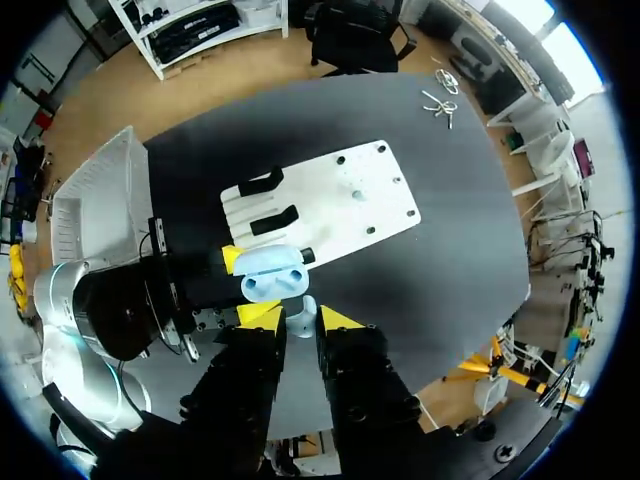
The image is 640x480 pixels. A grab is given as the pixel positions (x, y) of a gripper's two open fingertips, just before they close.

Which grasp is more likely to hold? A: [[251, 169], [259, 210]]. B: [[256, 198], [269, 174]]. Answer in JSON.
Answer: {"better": "A", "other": "finger_hits_object"}

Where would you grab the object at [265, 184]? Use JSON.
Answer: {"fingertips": [[258, 175], [267, 198]]}

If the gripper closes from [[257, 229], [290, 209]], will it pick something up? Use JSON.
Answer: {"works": false, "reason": "too_narrow"}

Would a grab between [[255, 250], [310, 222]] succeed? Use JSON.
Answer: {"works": false, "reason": "slips"}

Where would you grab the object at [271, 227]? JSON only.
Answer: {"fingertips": [[270, 209], [280, 236]]}

